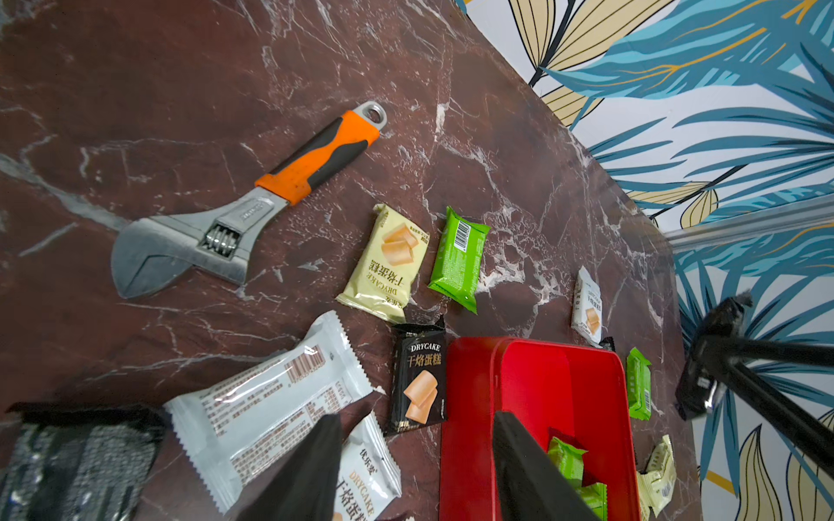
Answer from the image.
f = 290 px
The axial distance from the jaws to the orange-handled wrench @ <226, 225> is 9 cm.
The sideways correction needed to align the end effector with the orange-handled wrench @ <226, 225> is 11 cm to the left.
